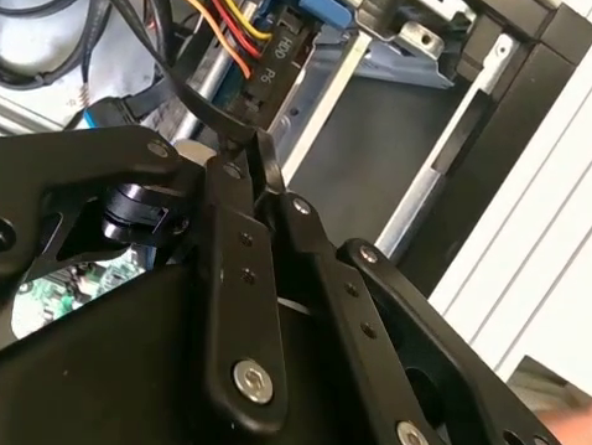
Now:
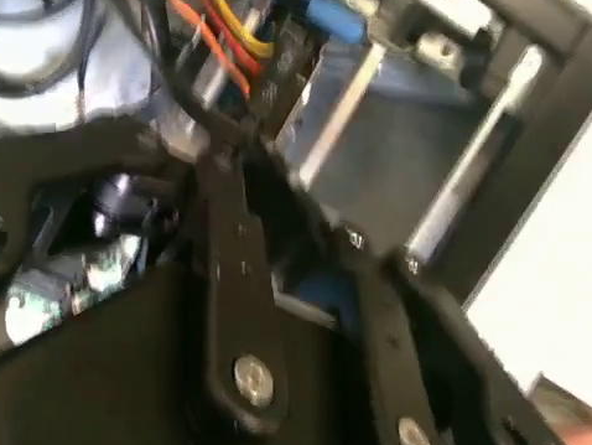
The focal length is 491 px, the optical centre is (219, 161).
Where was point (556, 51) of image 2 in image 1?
[524, 37]
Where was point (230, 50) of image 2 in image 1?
[231, 37]
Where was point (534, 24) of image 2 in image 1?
[504, 12]
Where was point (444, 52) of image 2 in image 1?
[423, 41]
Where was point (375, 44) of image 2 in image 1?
[362, 33]
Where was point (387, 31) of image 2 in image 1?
[372, 22]
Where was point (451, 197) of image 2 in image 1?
[431, 172]
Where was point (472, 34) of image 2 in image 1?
[450, 18]
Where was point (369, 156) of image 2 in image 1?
[359, 141]
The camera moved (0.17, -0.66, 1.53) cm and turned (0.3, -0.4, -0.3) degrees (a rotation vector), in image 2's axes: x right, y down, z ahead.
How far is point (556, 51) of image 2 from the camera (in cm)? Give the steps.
Same point in image 1: (524, 37)
Lens distortion: small
Corrected for the turn = (524, 37) rotated by (-0.3, 0.4, 0.3) degrees = (529, 41)
Parallax in x = 529 - 556 = -27 px
Pixels from centre = 529 - 219 = 310 px
Depth = (focal length · move right - pixels from centre · move ahead) / parallax = (491 · 0.17 - 310 · 1.53) / (-27) = (83.47 - 474.3) / (-27) = -390.83 / (-27) = 14.5 cm
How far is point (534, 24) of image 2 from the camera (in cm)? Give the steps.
Same point in image 1: (504, 12)
Lens distortion: small
Corrected for the turn = (504, 12) rotated by (-0.3, 0.4, 0.3) degrees = (509, 16)
Parallax in x = 509 - 534 = -25 px
Pixels from centre = 509 - 219 = 290 px
Depth = (focal length · move right - pixels from centre · move ahead) / parallax = (491 · 0.17 - 290 · 1.53) / (-25) = (83.47 - 443.7) / (-25) = -360.23 / (-25) = 14.4 cm
